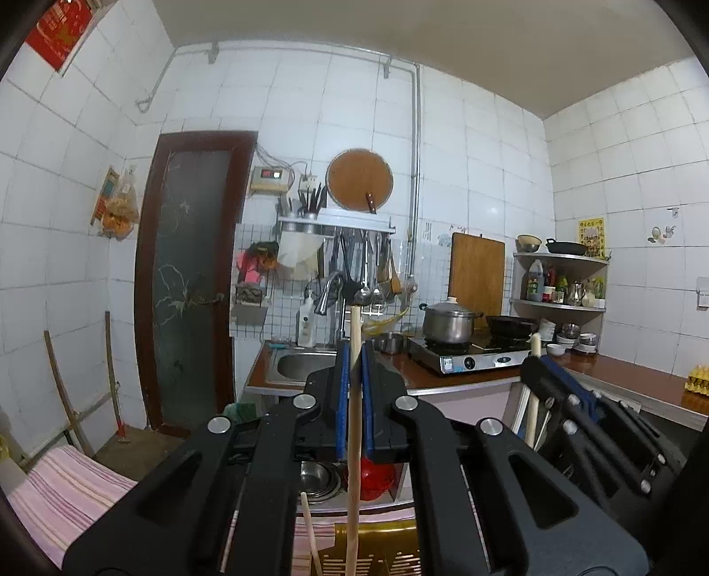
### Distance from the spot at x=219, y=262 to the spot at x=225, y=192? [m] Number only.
0.37

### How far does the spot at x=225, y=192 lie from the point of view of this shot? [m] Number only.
1.30

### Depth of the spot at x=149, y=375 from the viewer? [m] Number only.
1.25

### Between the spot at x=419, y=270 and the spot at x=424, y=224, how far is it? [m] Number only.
0.27

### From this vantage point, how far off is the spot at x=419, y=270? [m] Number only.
1.52

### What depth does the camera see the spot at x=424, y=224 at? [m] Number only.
1.53

